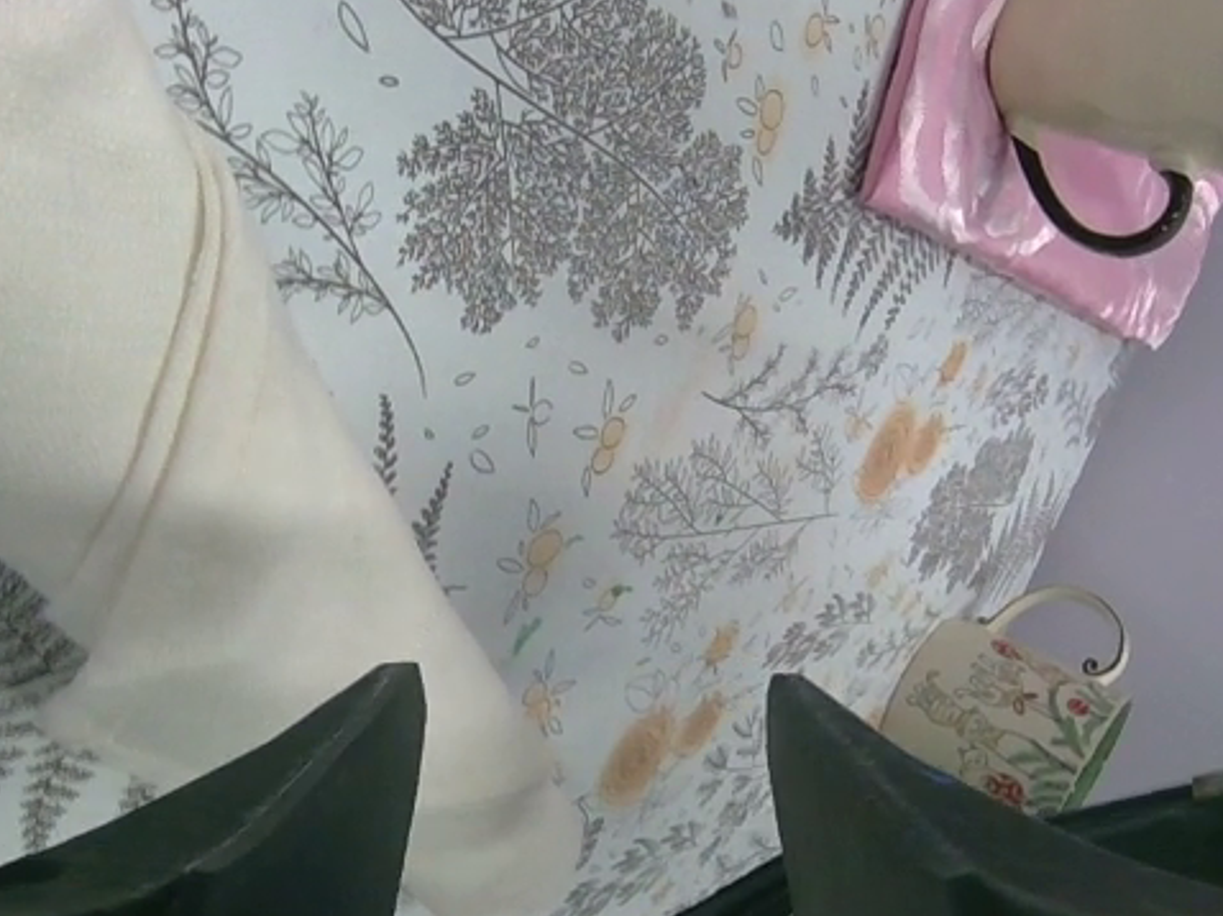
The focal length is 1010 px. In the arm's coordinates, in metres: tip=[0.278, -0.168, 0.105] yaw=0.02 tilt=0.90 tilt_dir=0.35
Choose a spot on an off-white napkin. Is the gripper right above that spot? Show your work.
Off-white napkin: pixel (42, 310)
Going straight down, the gripper lands at: (344, 546)
Offset right in the picture ≈ -0.040 m
Offset up in the picture ≈ 0.056 m
Picture right, in the arm's axes = (cos(yaw), sin(yaw)) = (cos(0.02), sin(0.02)) = (1.000, 0.020)
Picture up, in the arm's axes = (-sin(yaw), cos(yaw)) = (-0.020, 1.000)
Move = offset right × picture right + offset up × picture up = -0.040 × (1.000, 0.020) + 0.056 × (-0.020, 1.000) = (-0.041, 0.055) m
New position = tip + move = (0.278, -0.168) + (-0.041, 0.055) = (0.237, -0.113) m
Distance to move = √((-0.041)² + 0.055²) = 0.069 m
Lined up (within 0.02 m)? 0.069 ≥ 0.02, so no
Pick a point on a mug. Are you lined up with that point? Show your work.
Mug: pixel (1167, 55)
Going straight down, the gripper lands at: (344, 546)
Offset right in the picture ≈ 0.283 m
Offset up in the picture ≈ 0.053 m
Picture right, in the arm's axes = (cos(yaw), sin(yaw)) = (cos(0.02), sin(0.02)) = (1.000, 0.020)
Picture up, in the arm's axes = (-sin(yaw), cos(yaw)) = (-0.020, 1.000)
Move = offset right × picture right + offset up × picture up = 0.283 × (1.000, 0.020) + 0.053 × (-0.020, 1.000) = (0.282, 0.059) m
New position = tip + move = (0.278, -0.168) + (0.282, 0.059) = (0.560, -0.109) m
Distance to move = √(0.282² + 0.059²) = 0.288 m
Lined up (within 0.02 m)? 0.288 ≥ 0.02, so no
